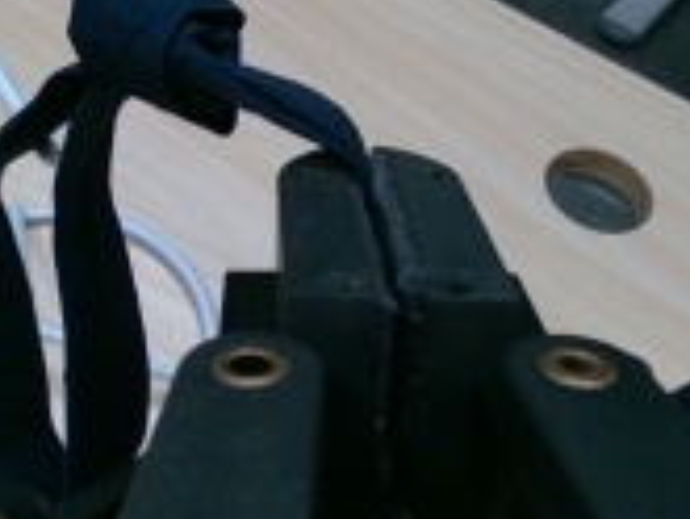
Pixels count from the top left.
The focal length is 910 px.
The camera sees the spot at pixel (604, 123) at a depth of 44.5 cm.
Between the spot at pixel (248, 466) and the spot at pixel (587, 516), the distance is 2.2 cm.
Looking at the spot at pixel (248, 466) and the spot at pixel (575, 215), the one further back is the spot at pixel (575, 215).
The camera is separated from the spot at pixel (219, 357) by 7.3 cm.
Of the spot at pixel (428, 265) and the spot at pixel (587, 516), the camera is farther from the spot at pixel (428, 265).
